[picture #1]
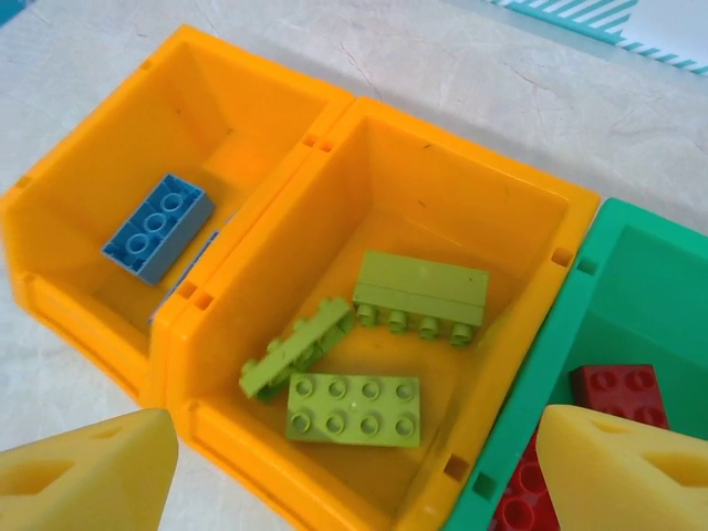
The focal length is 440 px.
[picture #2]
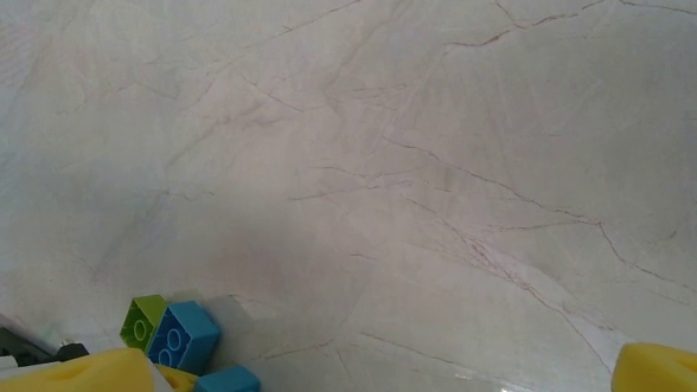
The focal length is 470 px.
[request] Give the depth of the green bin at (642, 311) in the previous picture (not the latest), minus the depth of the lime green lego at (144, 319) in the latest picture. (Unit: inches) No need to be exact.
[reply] -4
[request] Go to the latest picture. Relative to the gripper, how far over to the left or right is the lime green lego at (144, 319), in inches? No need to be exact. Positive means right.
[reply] -6
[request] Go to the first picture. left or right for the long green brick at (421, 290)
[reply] right
